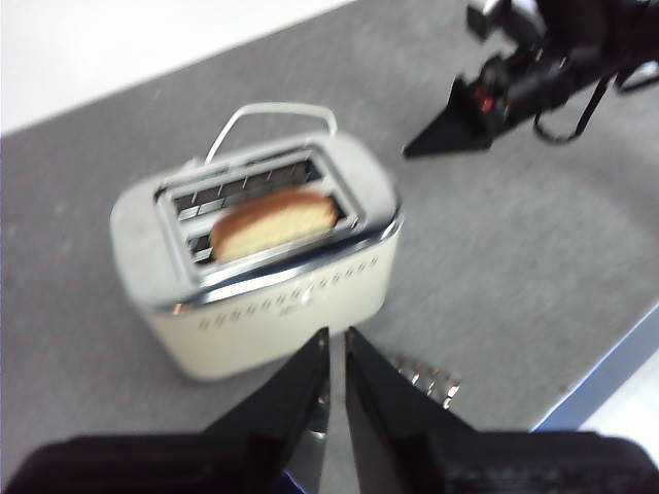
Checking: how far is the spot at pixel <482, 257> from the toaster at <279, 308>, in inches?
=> 12.3
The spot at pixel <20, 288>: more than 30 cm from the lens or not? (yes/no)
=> Yes
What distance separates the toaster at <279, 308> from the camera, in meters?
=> 0.402
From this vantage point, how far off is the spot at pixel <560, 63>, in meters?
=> 0.455
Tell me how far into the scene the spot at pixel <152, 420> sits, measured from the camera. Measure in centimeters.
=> 48.9
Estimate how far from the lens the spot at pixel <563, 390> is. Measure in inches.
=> 20.1
